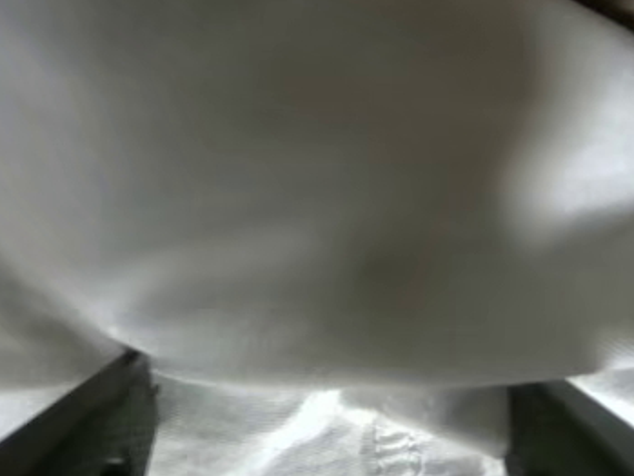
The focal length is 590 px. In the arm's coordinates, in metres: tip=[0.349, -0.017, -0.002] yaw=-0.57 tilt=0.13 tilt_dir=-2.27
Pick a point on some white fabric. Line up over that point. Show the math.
White fabric: pixel (169, 117)
Where the gripper would land: (326, 385)
Offset right in the image ≈ -0.020 m
Offset up in the image ≈ 0.046 m
Image right, in the arm's axes = (cos(yaw), sin(yaw)) = (cos(-0.57), sin(-0.57)) = (0.842, -0.540)
Image up, in the arm's axes = (-sin(yaw), cos(yaw)) = (0.540, 0.842)
Move = offset right · image right + offset up · image up = -0.020 · (0.842, -0.540) + 0.046 · (0.540, 0.842) = (0.008, 0.050) m
New position = tip + move = (0.349, -0.017) + (0.008, 0.050) = (0.357, 0.033) m
Length of the move = √(0.008² + 0.050²) = 0.051 m
Lined up before moving (within 0.02 m)? 0.051 ≥ 0.02, so no
